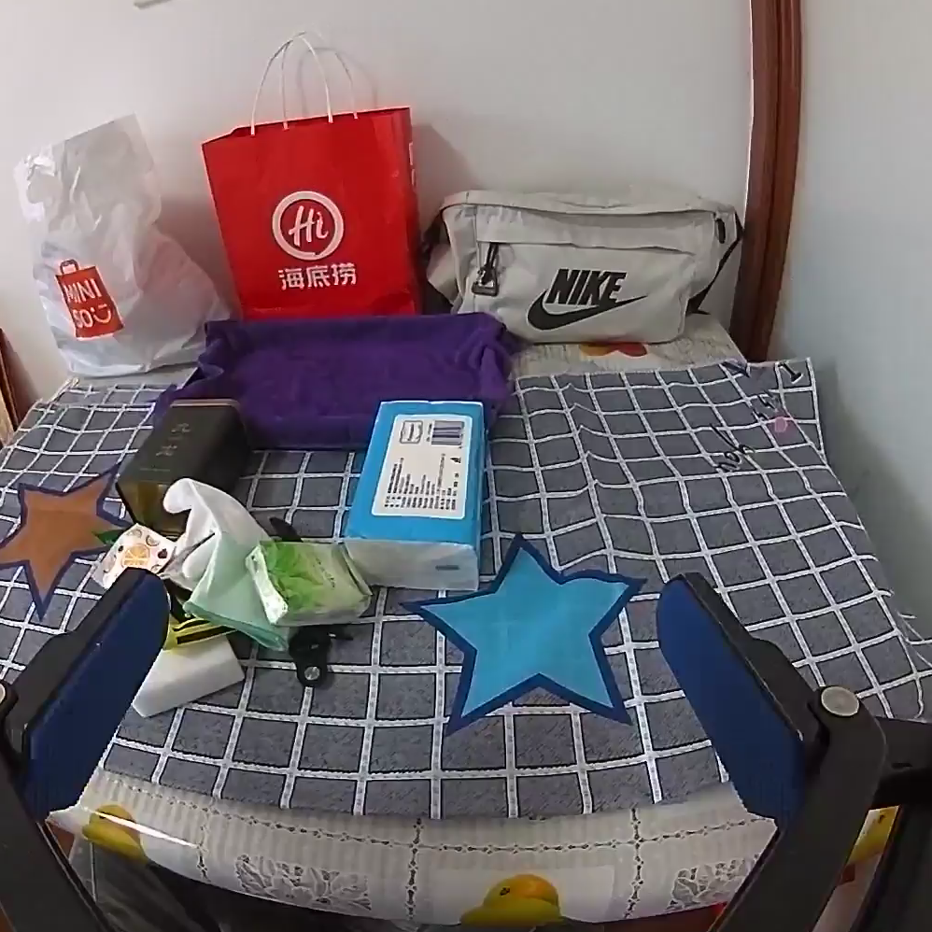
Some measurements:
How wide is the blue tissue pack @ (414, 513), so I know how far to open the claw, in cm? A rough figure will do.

9cm

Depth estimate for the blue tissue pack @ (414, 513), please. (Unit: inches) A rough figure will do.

15in

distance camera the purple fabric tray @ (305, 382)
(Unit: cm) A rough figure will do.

64cm

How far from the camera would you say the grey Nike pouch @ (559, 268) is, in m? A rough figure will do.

0.63m

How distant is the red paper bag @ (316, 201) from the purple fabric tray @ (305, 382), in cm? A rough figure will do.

21cm

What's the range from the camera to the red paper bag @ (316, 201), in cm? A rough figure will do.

62cm

